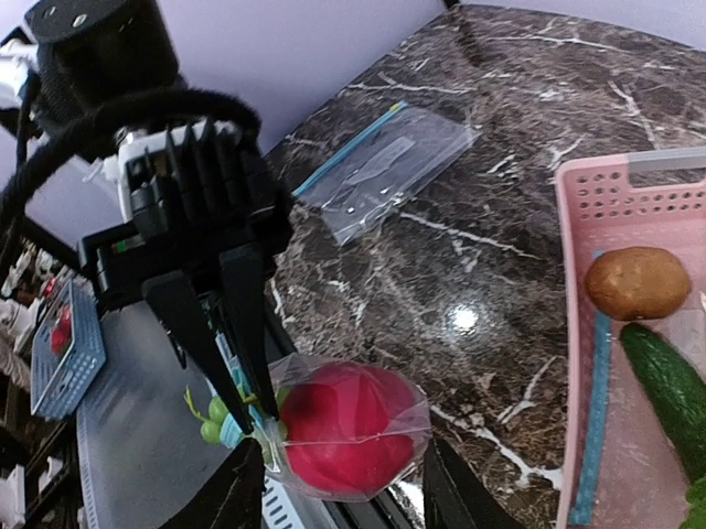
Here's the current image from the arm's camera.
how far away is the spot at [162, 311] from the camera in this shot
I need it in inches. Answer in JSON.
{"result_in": 5.4}
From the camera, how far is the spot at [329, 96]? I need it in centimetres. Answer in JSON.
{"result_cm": 74.1}
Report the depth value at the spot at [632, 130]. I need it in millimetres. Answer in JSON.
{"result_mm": 328}
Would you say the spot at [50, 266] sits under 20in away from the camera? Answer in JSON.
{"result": false}
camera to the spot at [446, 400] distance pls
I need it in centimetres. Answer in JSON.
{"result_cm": 30.1}
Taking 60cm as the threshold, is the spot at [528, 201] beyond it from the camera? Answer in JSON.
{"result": false}
